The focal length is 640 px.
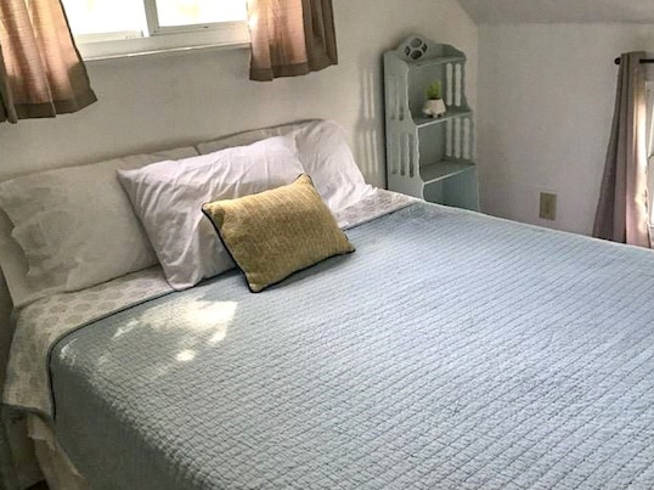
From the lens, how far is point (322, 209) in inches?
80.5

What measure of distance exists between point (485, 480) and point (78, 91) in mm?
1524

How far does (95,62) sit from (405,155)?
140cm

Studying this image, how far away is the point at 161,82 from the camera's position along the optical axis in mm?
2159

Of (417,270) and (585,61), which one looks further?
(585,61)

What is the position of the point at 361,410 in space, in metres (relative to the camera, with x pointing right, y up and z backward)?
(0.07, -0.33, -1.28)

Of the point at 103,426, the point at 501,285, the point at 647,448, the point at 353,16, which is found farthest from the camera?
the point at 353,16

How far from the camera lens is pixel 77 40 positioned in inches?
77.2

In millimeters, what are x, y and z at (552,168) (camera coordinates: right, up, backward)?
(1086, 369, -3112)

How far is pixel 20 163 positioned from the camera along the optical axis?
1.91 metres

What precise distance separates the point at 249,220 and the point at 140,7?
0.82 meters

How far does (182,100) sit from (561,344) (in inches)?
58.0

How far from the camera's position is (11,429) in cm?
203

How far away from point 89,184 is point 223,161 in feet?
1.37

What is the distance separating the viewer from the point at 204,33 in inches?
88.2

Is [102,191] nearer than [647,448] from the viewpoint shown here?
No

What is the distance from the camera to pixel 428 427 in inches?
47.9

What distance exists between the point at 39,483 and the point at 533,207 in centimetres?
248

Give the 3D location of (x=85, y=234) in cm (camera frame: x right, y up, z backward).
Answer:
(-70, 3, -186)

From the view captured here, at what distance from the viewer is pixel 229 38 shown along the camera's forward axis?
2.31 m

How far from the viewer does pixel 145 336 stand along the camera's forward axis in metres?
1.61

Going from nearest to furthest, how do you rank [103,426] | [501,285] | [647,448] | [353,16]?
[647,448] → [103,426] → [501,285] → [353,16]

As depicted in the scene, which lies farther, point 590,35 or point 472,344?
point 590,35
